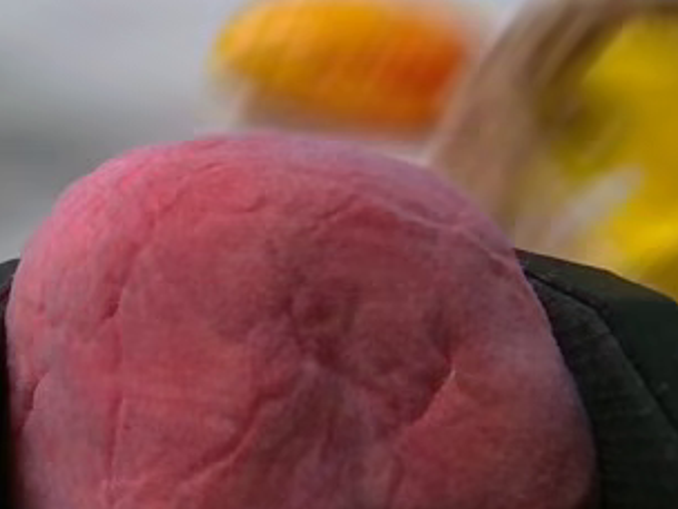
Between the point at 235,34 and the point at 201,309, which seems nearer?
the point at 201,309

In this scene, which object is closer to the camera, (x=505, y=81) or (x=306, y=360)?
(x=306, y=360)

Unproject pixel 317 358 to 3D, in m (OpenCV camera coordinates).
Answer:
(-0.002, 0.008, 0.068)

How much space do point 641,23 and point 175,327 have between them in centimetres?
20.2

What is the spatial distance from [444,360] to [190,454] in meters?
0.022

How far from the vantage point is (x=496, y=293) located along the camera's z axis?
0.257 feet

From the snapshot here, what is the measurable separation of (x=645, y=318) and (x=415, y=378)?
2.2 centimetres

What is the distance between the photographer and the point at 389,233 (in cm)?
7.5

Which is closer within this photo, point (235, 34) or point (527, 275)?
point (527, 275)

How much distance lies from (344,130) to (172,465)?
0.929 ft

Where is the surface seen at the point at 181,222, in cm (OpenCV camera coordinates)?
(-1.3, -0.3, 7.1)

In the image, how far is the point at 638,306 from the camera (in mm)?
81

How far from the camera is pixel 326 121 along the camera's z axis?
1.103ft

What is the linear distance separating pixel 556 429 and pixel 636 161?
185mm

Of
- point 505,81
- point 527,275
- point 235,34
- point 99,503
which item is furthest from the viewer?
point 235,34

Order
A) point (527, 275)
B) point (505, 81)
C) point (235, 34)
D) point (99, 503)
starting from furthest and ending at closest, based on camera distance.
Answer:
point (235, 34) > point (505, 81) > point (527, 275) > point (99, 503)

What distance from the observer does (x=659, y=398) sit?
7.1 centimetres

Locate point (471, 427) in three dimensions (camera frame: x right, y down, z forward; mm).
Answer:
(10, 13, 71)

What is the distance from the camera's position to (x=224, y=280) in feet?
0.224

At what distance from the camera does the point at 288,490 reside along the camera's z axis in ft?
0.212

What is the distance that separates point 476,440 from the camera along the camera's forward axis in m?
0.071

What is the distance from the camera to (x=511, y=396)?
7.3cm
